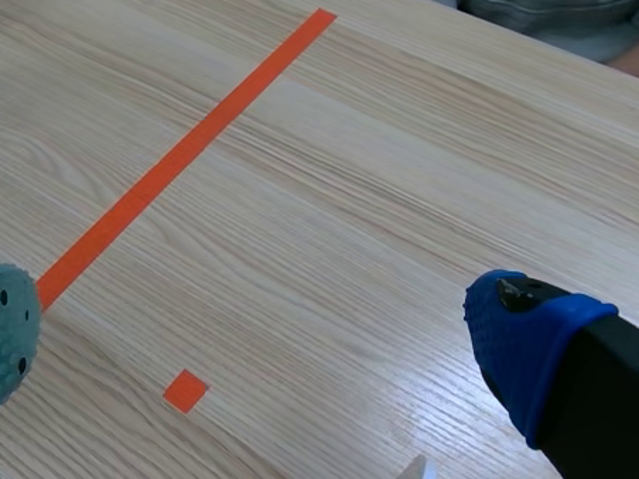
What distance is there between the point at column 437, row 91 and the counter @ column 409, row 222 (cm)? 13
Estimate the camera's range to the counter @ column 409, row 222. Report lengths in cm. 37
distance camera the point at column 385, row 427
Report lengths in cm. 30
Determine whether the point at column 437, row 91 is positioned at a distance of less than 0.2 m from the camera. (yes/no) No.
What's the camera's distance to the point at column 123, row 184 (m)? 0.39
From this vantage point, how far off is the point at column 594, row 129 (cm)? 42
